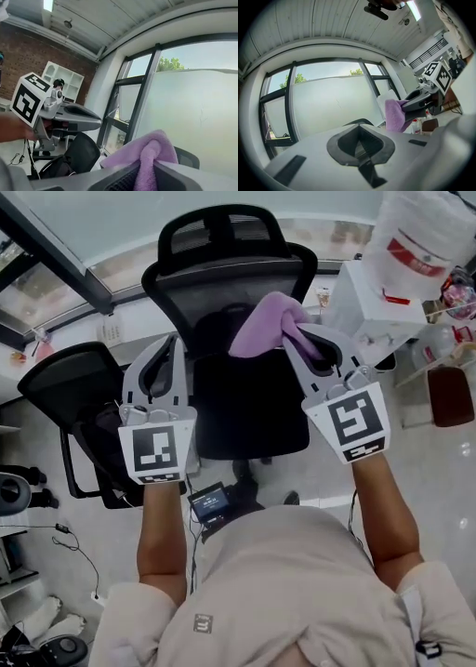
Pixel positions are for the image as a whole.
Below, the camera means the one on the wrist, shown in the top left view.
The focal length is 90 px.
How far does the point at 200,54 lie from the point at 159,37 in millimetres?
725

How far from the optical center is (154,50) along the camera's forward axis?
150.3 centimetres

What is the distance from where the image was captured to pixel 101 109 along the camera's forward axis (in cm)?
207.2

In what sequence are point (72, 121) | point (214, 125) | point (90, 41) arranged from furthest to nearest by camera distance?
point (90, 41) > point (214, 125) > point (72, 121)

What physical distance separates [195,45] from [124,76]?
1.59 meters

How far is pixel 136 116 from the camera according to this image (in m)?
1.25

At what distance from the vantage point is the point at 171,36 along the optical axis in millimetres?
1213

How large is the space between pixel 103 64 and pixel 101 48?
0.65 metres

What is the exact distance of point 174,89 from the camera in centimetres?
100.3

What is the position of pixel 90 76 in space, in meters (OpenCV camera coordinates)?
(-0.936, -0.627, 3.068)

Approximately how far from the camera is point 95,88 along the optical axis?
2.38 m

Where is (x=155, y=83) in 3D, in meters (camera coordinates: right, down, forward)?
(0.525, -0.186, 1.295)

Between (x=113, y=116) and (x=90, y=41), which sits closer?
(x=113, y=116)

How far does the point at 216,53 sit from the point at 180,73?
20.90 inches

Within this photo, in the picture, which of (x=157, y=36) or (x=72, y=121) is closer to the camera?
(x=72, y=121)

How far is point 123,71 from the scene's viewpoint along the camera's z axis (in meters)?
2.29

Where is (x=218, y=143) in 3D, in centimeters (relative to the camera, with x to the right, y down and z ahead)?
(81.8, 37.6, 39.2)

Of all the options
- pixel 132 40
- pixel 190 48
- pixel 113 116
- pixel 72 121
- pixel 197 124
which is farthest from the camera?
pixel 113 116

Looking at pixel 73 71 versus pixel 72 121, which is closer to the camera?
pixel 72 121

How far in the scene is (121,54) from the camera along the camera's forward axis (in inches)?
89.17

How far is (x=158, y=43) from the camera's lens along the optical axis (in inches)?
58.09

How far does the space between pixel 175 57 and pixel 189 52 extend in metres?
0.22

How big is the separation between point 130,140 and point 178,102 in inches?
32.71
